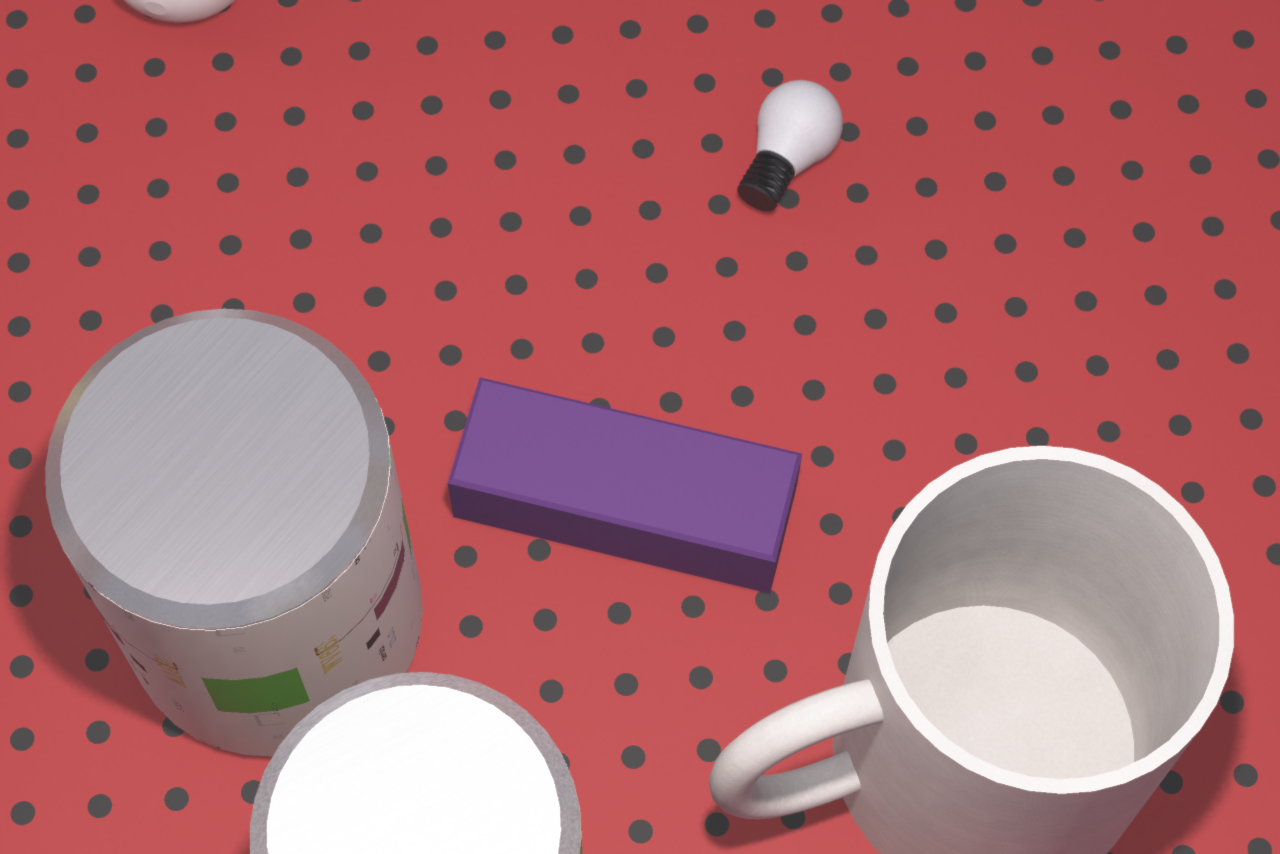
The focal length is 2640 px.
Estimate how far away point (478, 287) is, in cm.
70.1
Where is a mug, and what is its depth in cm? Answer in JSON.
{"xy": [1012, 663], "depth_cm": 65.8}
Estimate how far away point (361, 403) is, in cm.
56.9
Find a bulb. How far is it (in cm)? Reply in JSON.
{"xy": [790, 140], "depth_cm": 69.7}
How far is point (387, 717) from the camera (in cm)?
53.0
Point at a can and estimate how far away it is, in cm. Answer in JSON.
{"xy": [236, 522], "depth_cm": 55.8}
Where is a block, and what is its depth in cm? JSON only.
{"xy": [624, 484], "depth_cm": 65.2}
